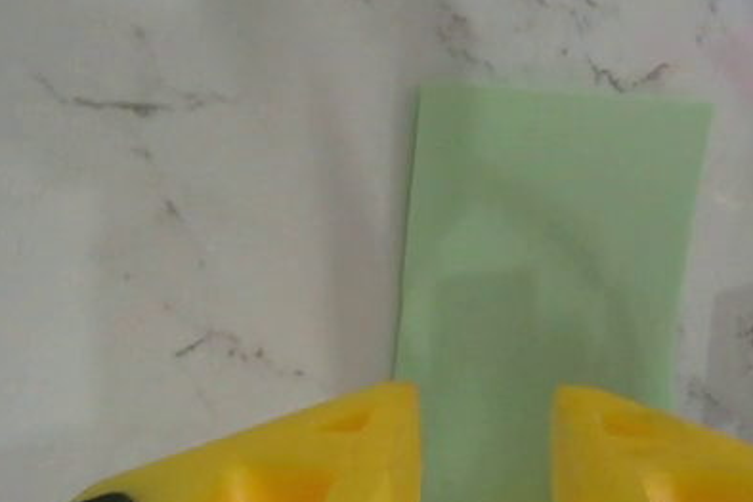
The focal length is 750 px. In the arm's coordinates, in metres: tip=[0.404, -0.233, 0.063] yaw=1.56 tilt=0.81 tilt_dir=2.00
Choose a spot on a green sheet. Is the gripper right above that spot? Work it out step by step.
Green sheet: pixel (551, 199)
Spot straight below the gripper: (292, 317)
Offset right in the image ≈ 0.065 m
Offset up in the image ≈ 0.012 m
Image right, in the arm's axes = (cos(yaw), sin(yaw)) = (cos(1.56), sin(1.56)) = (0.011, 1.000)
Image up, in the arm's axes = (-sin(yaw), cos(yaw)) = (-1.000, 0.011)
Move = offset right × image right + offset up × image up = 0.065 × (0.011, 1.000) + 0.012 × (-1.000, 0.011) = (-0.011, 0.065) m
Goal = tip + move = (0.404, -0.233) + (-0.011, 0.065) = (0.393, -0.168) m
Distance to move = √((-0.011)² + 0.065²) = 0.066 m
Lined up (within 0.02 m)? 0.066 ≥ 0.02, so no
